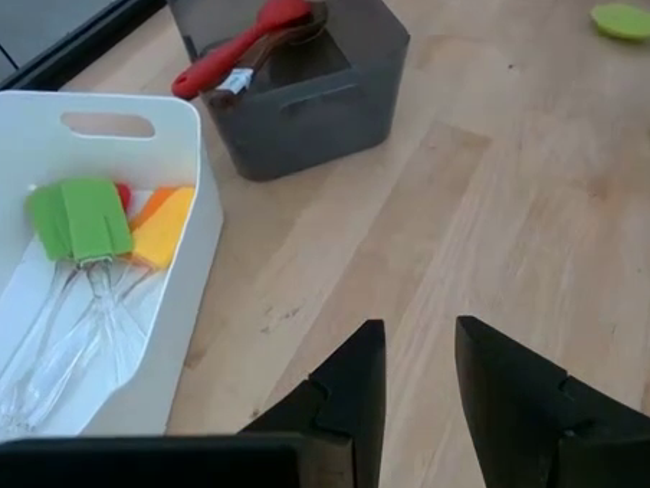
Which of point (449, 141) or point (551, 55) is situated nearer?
point (449, 141)

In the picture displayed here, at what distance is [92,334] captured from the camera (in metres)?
0.28

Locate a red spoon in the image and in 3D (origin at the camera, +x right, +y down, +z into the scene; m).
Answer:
[242, 42], at (-0.056, -0.140, 0.332)

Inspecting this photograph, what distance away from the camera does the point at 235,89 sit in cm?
27.0

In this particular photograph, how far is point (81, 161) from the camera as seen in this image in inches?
12.71

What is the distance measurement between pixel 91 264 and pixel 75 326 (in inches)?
1.64

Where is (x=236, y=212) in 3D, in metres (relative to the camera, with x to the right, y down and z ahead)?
(-0.060, -0.022, 0.330)

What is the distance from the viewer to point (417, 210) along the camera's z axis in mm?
317

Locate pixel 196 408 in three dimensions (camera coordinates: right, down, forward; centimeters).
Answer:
(-6.9, 8.9, 25.8)

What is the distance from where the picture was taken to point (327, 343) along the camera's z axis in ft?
0.89

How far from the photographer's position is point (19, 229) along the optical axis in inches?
12.44

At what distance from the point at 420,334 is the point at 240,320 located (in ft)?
0.35

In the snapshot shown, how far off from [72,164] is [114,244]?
0.234 feet

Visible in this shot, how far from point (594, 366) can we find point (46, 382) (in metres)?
0.30

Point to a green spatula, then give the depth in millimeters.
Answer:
(78, 218), 300 millimeters

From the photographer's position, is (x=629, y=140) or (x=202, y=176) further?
(x=629, y=140)

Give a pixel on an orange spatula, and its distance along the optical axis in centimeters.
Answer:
[161,228], 30.8 centimeters

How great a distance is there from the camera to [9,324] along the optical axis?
0.950ft

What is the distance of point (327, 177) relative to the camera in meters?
0.34

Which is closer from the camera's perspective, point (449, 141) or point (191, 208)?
point (191, 208)
